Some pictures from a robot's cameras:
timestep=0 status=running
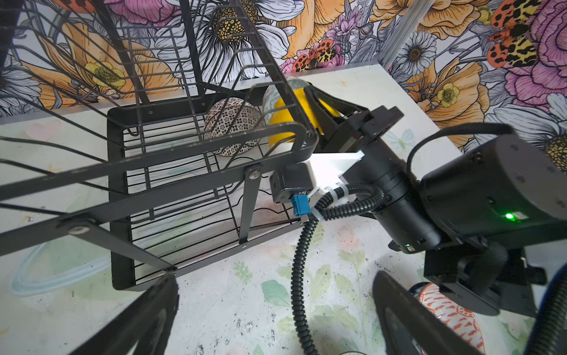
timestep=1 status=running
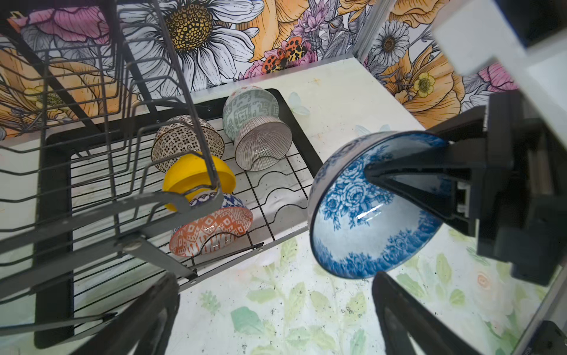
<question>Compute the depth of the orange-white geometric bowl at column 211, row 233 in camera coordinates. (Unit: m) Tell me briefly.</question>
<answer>The depth is 0.332 meters.</answer>
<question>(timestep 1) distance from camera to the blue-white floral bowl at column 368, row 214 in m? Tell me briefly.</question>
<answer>I'd estimate 0.193 meters.</answer>
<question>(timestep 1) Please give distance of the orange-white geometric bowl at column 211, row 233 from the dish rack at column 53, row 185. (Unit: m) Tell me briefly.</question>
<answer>About 0.240 meters apart.</answer>
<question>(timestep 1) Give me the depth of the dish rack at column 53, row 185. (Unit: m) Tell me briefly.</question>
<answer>Looks like 0.295 meters.</answer>
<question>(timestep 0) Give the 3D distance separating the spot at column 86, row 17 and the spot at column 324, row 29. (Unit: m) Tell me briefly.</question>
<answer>Estimated: 0.514 meters.</answer>
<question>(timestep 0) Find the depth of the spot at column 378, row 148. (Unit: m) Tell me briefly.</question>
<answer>Around 0.202 meters.</answer>
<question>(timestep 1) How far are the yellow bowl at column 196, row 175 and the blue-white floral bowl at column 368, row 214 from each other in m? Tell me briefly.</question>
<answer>Roughly 0.223 meters in a straight line.</answer>
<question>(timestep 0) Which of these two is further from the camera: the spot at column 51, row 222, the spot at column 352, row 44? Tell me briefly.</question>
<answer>Farther: the spot at column 352, row 44</answer>
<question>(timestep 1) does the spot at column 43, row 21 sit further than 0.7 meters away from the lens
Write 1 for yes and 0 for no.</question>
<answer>0</answer>
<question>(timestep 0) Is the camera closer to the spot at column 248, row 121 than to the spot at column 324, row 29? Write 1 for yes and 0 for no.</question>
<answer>1</answer>
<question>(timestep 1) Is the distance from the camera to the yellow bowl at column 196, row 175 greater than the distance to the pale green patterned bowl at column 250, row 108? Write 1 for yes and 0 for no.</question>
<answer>0</answer>
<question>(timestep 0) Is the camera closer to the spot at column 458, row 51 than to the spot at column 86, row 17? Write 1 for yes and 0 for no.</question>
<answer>0</answer>
